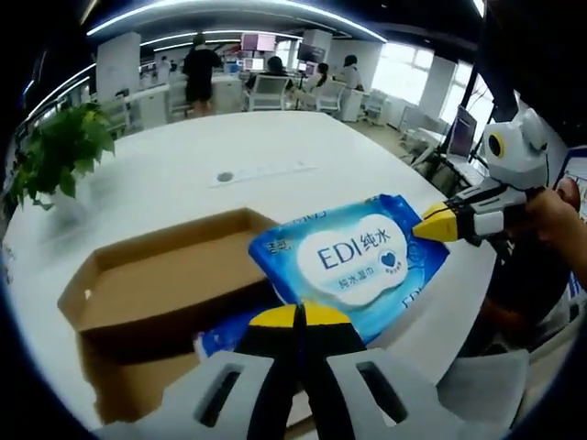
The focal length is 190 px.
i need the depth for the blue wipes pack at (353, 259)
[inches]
6.0 in, roughly.
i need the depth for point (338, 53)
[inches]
159.0 in, roughly.
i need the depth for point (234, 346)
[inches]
6.1 in, roughly.
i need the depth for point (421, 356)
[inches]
8.1 in, roughly.
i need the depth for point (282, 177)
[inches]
18.6 in, roughly.
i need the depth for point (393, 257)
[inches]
6.3 in, roughly.
